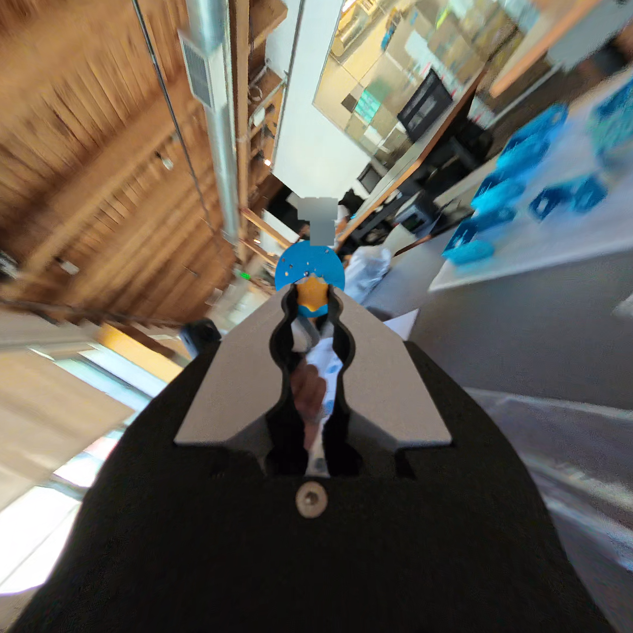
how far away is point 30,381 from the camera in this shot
around 253.0 cm
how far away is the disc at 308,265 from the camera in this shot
around 27.4 cm
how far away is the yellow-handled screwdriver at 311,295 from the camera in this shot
around 12.9 cm
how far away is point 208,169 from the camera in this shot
around 485.1 cm
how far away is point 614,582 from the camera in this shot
around 10.2 cm
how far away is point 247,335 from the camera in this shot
around 9.8 cm
